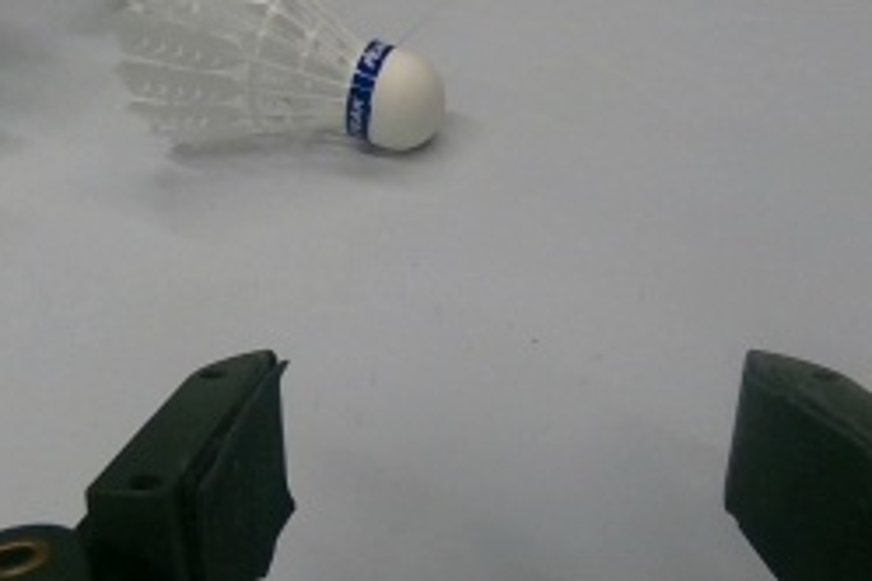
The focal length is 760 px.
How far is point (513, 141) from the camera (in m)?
0.212
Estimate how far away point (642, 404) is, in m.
0.150
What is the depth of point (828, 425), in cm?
7.9
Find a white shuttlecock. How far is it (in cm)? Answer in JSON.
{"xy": [243, 64], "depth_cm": 19.3}
